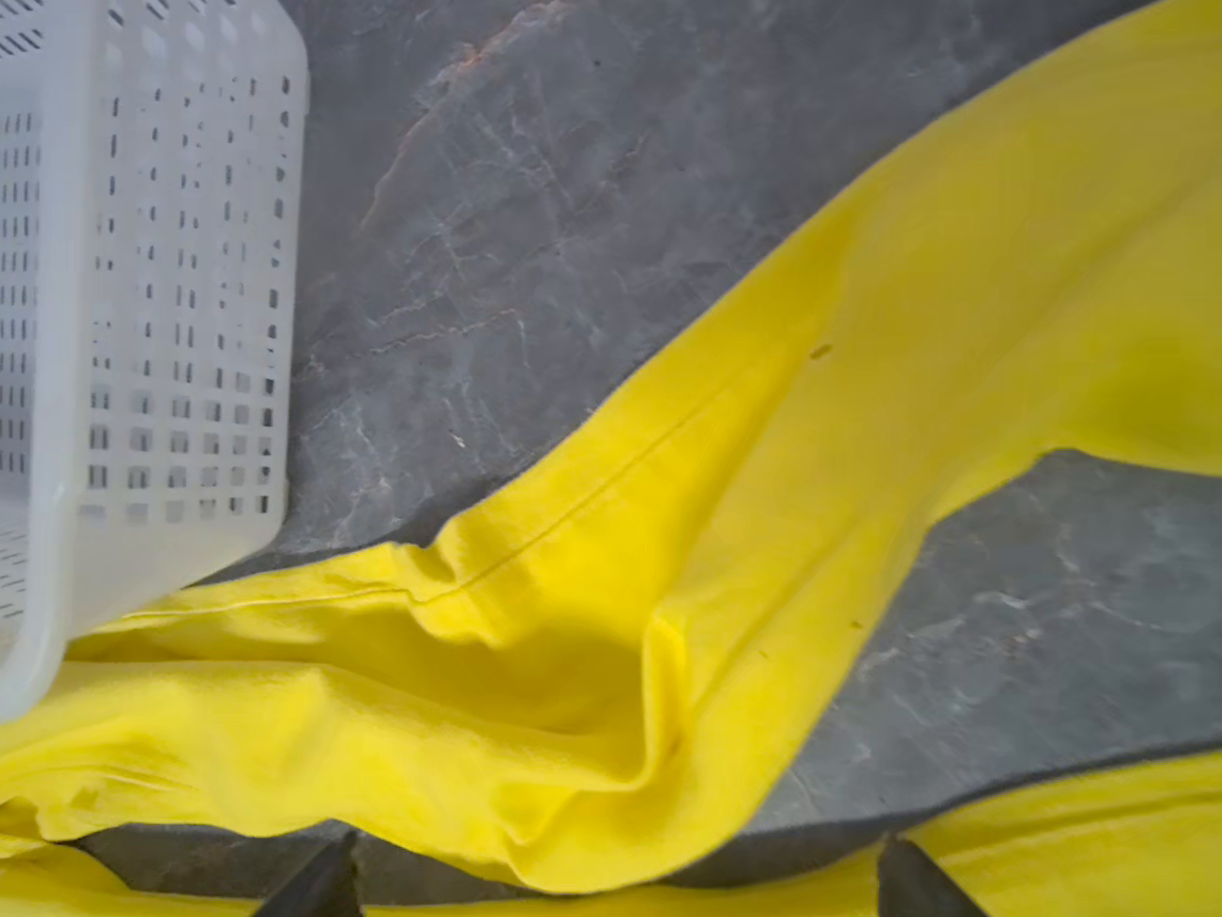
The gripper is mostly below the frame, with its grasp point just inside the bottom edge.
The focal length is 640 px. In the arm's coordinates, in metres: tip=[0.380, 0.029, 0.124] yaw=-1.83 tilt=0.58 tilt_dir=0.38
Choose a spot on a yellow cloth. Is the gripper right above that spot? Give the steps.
Yellow cloth: pixel (1182, 262)
Going straight down, the gripper lands at: (709, 739)
Error right in the picture ≈ 0.099 m
Error up in the picture ≈ 0.105 m
Picture right, in the arm's axes = (cos(yaw), sin(yaw)) = (cos(-1.83), sin(-1.83)) = (-0.256, -0.967)
Picture up, in the arm's axes = (-sin(yaw), cos(yaw)) = (0.967, -0.256)
Move = error right * picture right + error up * picture up = 0.099 * (-0.256, -0.967) + 0.105 * (0.967, -0.256) = (0.076, -0.123) m
Goal = tip + move = (0.380, 0.029) + (0.076, -0.123) = (0.456, -0.094) m
Length of the move = sqrt(0.076^2 + (-0.123)^2) = 0.145 m
Lined up (within 0.02 m)? 0.145 >= 0.02, so no
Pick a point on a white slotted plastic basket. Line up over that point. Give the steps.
White slotted plastic basket: pixel (4, 155)
Going straight down, the gripper lands at: (709, 739)
Error right in the picture ≈ -0.369 m
Error up in the picture ≈ 0.220 m
Picture right, in the arm's axes = (cos(yaw), sin(yaw)) = (cos(-1.83), sin(-1.83)) = (-0.256, -0.967)
Picture up, in the arm's axes = (-sin(yaw), cos(yaw)) = (0.967, -0.256)
Move = error right * picture right + error up * picture up = -0.369 * (-0.256, -0.967) + 0.220 * (0.967, -0.256) = (0.307, 0.301) m
Goal = tip + move = (0.380, 0.029) + (0.307, 0.301) = (0.687, 0.330) m
Length of the move = sqrt(0.307^2 + 0.301^2) = 0.430 m
Lined up before moving (within 0.02 m)? 0.430 >= 0.02, so no
